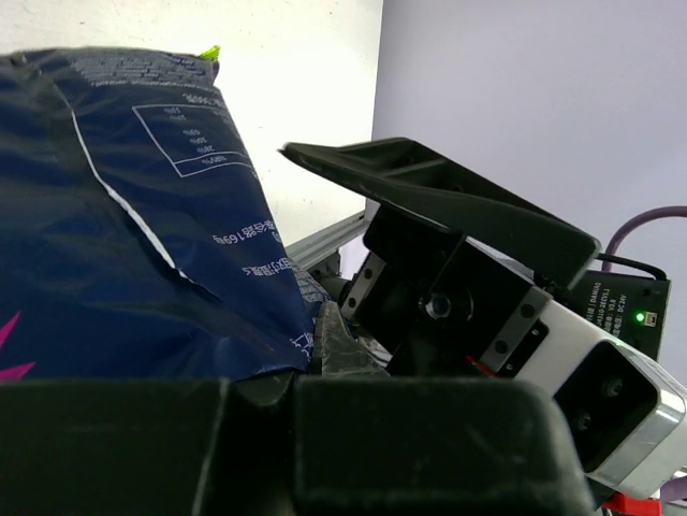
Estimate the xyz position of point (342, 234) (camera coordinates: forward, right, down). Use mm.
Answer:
(758, 14, -49)

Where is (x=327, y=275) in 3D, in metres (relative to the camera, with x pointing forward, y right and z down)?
(0.711, -0.013, 0.023)

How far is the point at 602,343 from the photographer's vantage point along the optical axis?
0.158 m

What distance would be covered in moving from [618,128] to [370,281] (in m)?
0.654

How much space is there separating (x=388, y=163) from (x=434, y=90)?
0.653 metres

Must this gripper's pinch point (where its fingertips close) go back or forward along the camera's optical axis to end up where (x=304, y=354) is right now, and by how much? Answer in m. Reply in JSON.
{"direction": "back", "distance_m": 0.054}

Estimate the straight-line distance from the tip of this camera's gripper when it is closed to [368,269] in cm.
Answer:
8.7

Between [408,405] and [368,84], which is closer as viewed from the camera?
[408,405]

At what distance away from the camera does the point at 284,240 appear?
0.568 m

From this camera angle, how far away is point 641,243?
2.154 ft

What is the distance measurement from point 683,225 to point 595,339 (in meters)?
0.636

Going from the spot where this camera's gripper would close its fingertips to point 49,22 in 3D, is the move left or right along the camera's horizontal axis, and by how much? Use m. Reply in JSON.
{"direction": "left", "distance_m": 0.168}

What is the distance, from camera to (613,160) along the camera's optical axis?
68.2cm

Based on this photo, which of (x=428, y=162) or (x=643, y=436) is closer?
(x=643, y=436)

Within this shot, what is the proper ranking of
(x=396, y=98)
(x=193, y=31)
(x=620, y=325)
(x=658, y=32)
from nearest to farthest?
(x=620, y=325) → (x=193, y=31) → (x=658, y=32) → (x=396, y=98)

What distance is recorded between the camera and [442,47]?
73.3cm

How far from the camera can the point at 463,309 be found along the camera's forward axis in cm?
19.5

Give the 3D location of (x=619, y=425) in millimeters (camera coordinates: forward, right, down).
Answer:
(145, 99, 57)

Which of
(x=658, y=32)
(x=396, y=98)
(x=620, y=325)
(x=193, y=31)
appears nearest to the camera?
(x=620, y=325)

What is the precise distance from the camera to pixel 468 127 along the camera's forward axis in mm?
758

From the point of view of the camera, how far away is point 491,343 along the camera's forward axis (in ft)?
0.608

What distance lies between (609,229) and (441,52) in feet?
1.383

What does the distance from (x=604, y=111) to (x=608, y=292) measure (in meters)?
0.591

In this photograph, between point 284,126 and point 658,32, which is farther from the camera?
point 658,32

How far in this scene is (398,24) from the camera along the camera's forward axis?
0.749m

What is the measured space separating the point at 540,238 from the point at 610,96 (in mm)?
667

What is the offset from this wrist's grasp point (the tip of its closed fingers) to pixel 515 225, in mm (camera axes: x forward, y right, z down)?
(7, 73, -30)
